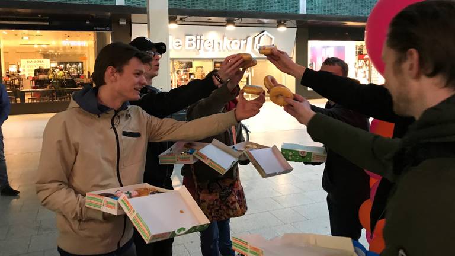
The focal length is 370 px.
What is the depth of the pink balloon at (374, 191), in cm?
212.3
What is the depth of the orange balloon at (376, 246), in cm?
161.1
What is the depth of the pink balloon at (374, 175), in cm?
215.0
